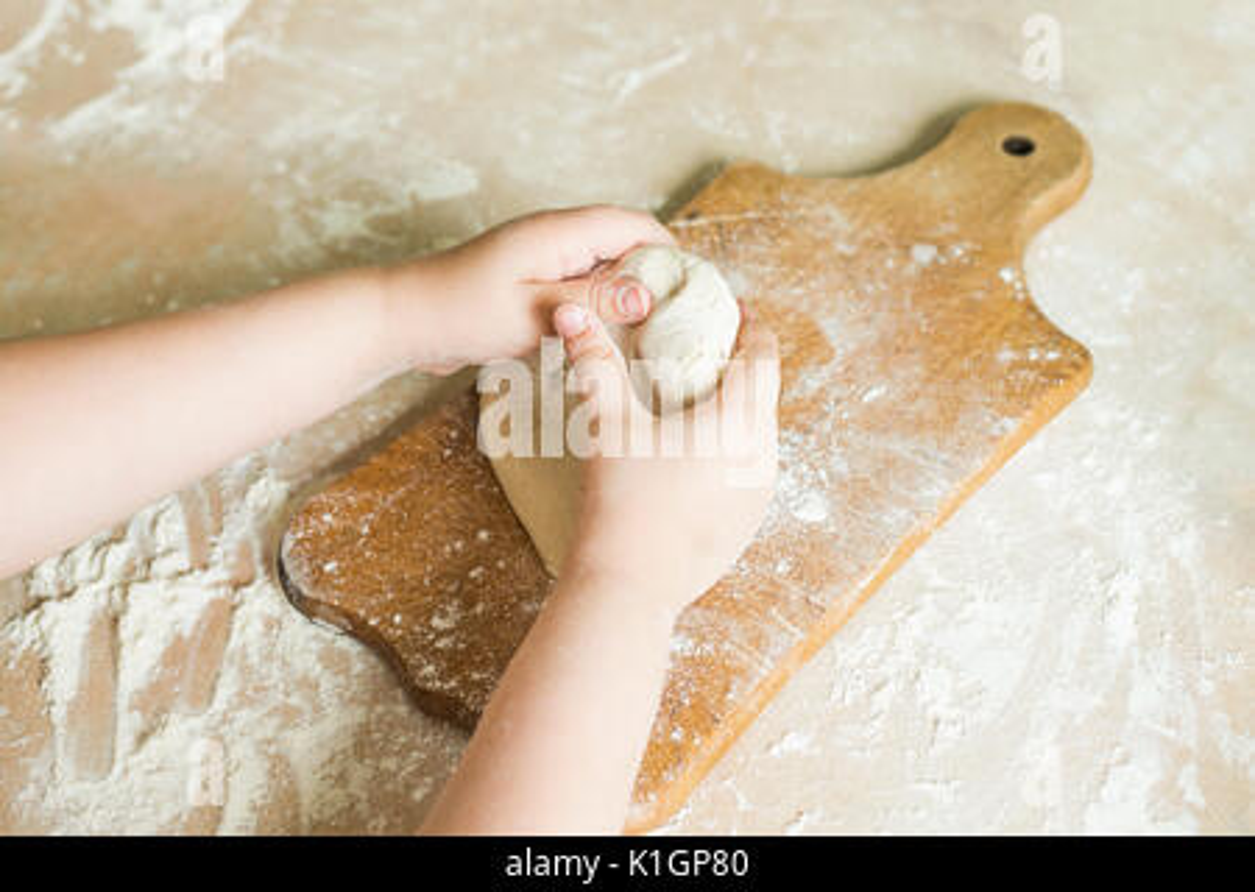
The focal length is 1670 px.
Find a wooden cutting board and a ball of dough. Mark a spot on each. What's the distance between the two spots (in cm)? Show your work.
Wooden cutting board: pixel (849, 439), depth ≈ 65.6 cm
Ball of dough: pixel (681, 324), depth ≈ 61.4 cm
Difference across the image ≈ 7.9 cm
Depth difference = 65.6 - 61.4 = 4.2 cm
Straight-line distance = √(difference across the image² + depth difference²) = √(7.9² + 4.2²) = 8.9 cm
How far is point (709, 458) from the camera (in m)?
0.588
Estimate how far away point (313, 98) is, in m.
0.821
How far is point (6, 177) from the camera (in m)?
0.777
